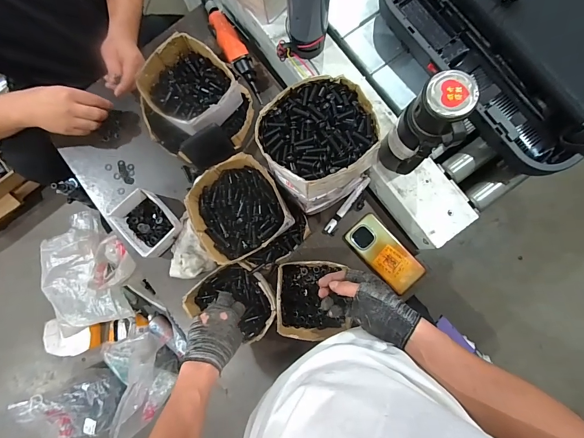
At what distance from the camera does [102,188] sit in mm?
712

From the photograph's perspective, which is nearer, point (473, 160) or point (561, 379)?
point (473, 160)

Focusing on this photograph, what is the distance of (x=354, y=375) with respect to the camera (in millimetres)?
403

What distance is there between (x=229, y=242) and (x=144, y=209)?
0.802 ft

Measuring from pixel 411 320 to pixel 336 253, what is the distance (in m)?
0.249

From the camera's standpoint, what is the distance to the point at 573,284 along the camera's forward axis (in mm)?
1239

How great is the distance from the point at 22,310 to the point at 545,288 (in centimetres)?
213.2

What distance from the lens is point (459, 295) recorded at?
4.381ft

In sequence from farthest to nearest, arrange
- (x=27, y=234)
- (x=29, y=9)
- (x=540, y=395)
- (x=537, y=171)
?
(x=27, y=234) → (x=29, y=9) → (x=537, y=171) → (x=540, y=395)

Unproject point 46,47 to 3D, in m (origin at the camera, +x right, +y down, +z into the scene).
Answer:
(-0.595, -0.417, 0.782)

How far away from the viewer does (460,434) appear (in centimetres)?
29.6

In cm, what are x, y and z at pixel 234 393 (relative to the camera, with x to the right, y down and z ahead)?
(-11.6, 35.2, 65.1)

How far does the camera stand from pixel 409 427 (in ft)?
1.015

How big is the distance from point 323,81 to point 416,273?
0.415 metres

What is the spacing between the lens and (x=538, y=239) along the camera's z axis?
1.280 metres

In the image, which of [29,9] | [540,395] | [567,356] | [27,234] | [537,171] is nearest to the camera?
[540,395]

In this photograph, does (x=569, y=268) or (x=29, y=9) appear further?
(x=569, y=268)

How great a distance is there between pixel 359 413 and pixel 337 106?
376 millimetres

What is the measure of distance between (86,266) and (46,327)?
0.338m

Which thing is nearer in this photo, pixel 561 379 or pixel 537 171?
pixel 537 171

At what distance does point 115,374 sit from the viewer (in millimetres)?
1222

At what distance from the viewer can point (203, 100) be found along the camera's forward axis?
0.602 meters

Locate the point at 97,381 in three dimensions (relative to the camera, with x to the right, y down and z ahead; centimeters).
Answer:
(-72.4, 60.3, 120.0)
